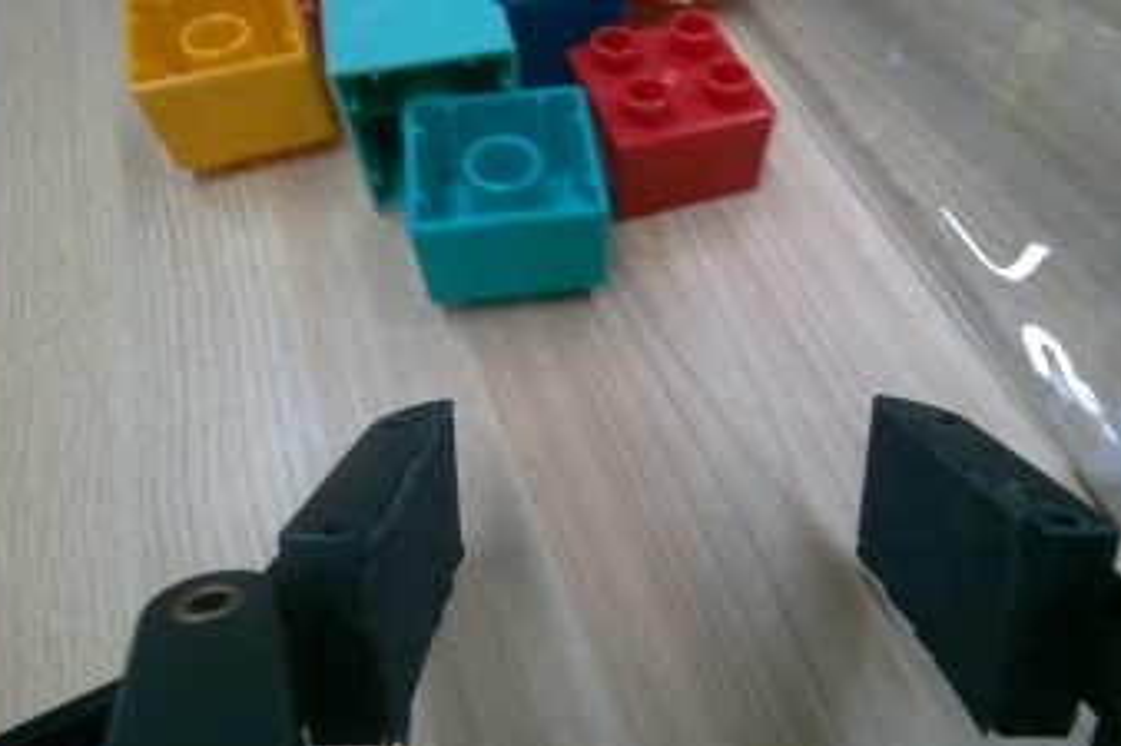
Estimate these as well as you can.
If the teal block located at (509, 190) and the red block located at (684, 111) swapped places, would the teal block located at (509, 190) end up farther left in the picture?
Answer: No
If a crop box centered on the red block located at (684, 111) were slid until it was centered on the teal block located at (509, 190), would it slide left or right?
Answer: Left
